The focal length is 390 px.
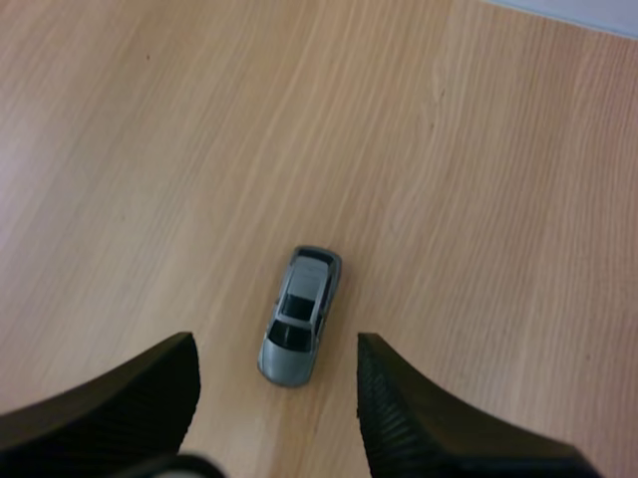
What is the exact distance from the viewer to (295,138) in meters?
0.220

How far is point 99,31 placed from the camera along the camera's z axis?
0.241 meters

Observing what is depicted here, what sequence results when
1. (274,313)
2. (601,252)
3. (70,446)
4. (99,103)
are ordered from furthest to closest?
(99,103), (601,252), (274,313), (70,446)

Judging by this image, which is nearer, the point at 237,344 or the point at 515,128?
the point at 237,344

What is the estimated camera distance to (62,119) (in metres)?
0.227

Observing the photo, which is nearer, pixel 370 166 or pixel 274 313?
pixel 274 313

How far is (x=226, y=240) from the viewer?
0.207 m

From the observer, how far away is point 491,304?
0.198 m

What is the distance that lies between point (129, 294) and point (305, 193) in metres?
0.108

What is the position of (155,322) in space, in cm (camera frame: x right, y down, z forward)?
(-8.6, 4.1, 19.8)

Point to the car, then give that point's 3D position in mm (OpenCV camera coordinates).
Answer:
(299,315), at (-10, 33, 179)

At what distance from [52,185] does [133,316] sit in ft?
0.300

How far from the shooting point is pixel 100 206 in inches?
8.41

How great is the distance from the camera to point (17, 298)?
20.3 centimetres

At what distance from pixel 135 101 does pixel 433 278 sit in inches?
7.87

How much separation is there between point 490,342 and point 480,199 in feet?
0.248

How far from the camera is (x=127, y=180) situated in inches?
8.54

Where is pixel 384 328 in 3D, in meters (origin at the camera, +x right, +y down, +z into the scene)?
(0.032, 0.043, 0.196)
